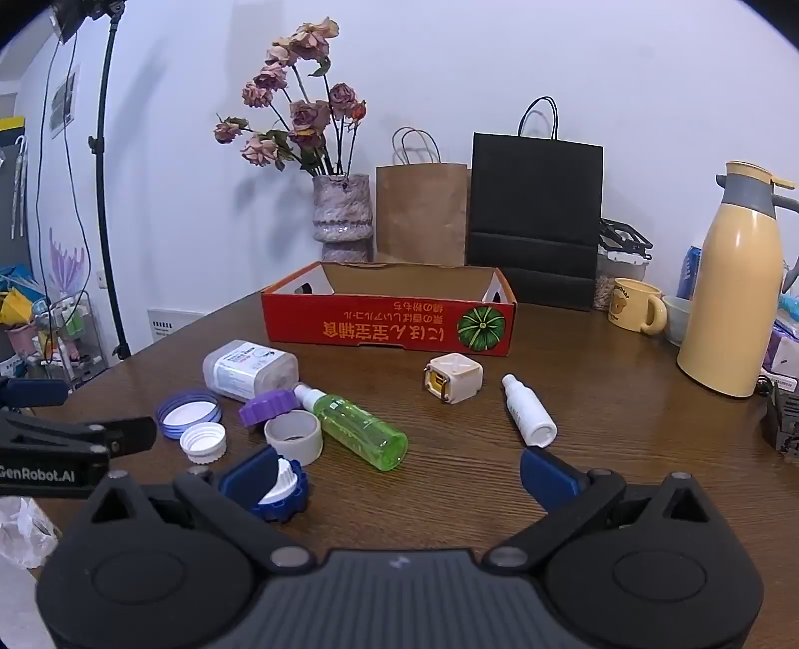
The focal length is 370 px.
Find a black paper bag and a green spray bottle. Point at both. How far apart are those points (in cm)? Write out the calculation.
Black paper bag: pixel (537, 192), depth ~ 60.7 cm
Green spray bottle: pixel (370, 438), depth ~ 26.7 cm
Gap in the image plane ~ 46.1 cm
Depth gap = 60.7 - 26.7 = 34.0 cm
Distance = sqrt(gap in the image plane**2 + depth gap**2) = sqrt(46.1**2 + 34.0**2) = 57.3 cm
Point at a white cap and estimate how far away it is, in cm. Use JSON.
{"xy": [306, 395], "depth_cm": 32.6}
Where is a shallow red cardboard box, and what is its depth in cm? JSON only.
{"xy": [425, 307], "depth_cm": 44.3}
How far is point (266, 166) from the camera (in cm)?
84.9
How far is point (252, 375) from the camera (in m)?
0.327
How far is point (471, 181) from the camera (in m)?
0.640
